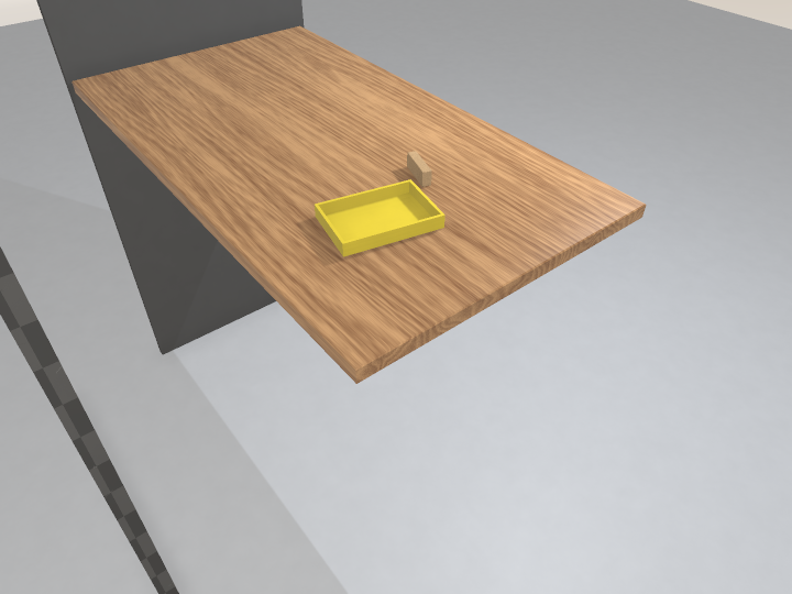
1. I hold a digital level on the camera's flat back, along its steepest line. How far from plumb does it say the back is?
about 42 deg
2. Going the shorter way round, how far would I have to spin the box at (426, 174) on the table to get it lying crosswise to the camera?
about 70 deg
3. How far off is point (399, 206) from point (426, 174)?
about 0.085 meters
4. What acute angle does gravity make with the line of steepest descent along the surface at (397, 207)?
about 90 deg
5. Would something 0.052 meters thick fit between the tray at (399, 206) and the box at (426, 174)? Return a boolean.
false
